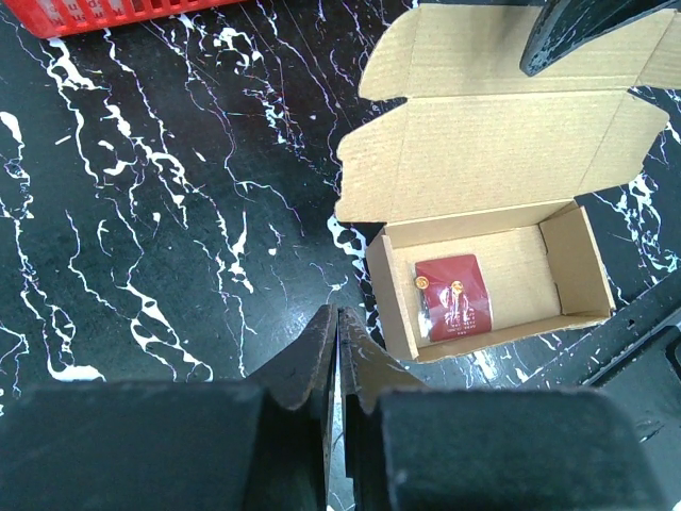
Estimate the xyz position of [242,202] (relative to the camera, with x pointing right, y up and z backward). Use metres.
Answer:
(-0.080, 0.045, -0.330)

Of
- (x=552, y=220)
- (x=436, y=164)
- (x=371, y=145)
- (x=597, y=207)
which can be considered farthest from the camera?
(x=597, y=207)

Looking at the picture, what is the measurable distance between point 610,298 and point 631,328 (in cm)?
10.6

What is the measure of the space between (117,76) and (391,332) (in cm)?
29.6

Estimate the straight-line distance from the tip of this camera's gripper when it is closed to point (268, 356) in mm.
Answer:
178

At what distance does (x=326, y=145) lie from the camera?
359 millimetres

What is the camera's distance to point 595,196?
0.422 metres

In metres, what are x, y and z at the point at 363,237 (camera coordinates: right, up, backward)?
(0.018, 0.018, -0.349)

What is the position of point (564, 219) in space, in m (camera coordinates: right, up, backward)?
(0.195, 0.035, -0.361)

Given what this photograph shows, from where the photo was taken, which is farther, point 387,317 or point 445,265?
point 445,265

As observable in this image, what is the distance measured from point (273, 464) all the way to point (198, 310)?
281mm

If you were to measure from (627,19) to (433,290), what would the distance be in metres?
0.217

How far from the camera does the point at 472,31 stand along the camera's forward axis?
8.82 inches

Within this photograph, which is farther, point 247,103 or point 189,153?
point 247,103

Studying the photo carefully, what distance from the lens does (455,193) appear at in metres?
0.305

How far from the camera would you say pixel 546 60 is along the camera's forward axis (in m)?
0.209

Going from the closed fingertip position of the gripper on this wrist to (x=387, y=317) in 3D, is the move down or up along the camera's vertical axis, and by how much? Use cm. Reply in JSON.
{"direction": "down", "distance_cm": 2.5}

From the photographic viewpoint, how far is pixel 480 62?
240 millimetres

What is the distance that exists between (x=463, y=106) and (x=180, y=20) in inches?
10.09

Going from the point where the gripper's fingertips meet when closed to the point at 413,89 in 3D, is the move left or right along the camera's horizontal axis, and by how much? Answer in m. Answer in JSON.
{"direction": "right", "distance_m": 0.044}

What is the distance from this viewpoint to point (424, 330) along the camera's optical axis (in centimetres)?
34.1

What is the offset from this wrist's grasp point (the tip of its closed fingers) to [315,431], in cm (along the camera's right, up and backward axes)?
(-0.1, -0.2, 9.8)

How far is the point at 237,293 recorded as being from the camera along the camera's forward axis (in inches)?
12.38

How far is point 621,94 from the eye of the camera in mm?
287

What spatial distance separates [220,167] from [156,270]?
95 mm

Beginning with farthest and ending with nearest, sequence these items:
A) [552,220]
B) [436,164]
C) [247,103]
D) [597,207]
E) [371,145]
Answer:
[597,207] → [552,220] → [247,103] → [436,164] → [371,145]

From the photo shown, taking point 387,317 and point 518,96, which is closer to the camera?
point 518,96
